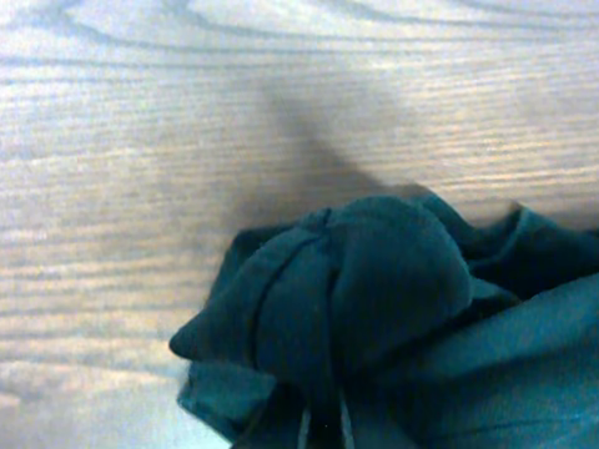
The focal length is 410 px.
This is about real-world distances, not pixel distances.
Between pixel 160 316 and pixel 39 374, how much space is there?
0.068 meters

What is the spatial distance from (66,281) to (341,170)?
0.568 ft

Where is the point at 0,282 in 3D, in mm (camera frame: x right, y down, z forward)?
(-168, 33, 235)

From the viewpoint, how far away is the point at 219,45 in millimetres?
284

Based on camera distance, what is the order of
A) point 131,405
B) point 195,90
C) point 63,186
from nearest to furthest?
point 131,405
point 63,186
point 195,90

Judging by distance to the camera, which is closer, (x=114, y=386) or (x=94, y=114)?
(x=114, y=386)

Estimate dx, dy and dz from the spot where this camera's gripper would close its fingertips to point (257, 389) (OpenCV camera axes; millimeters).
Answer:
(-25, 51, 114)

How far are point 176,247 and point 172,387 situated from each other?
0.077 metres

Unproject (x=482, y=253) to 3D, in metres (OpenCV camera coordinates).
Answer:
(0.110, 0.018, 0.238)

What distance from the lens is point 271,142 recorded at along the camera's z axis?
0.262 metres

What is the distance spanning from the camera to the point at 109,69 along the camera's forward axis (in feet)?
0.910

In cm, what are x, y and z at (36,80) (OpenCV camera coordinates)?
(-17.3, -9.5, 27.4)

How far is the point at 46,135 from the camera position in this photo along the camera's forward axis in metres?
0.262

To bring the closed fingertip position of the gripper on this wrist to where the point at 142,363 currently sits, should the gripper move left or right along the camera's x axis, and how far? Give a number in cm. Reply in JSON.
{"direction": "left", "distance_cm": 8.8}

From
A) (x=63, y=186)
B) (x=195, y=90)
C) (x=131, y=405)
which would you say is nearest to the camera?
(x=131, y=405)

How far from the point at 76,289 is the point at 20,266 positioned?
0.119 feet

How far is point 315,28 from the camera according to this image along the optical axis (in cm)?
28.9

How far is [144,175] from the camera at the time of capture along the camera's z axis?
0.835ft

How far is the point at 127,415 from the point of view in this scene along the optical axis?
214 mm

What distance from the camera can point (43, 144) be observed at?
26.0 cm

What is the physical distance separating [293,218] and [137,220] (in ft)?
0.304

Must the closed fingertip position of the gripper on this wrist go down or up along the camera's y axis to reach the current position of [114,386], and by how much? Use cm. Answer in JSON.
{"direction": "down", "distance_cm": 5.2}

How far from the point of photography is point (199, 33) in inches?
11.29

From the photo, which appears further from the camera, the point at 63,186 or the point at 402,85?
the point at 402,85

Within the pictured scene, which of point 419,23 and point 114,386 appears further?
point 419,23

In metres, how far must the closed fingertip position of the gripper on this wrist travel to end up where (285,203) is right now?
0.162

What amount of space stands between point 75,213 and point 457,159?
239mm
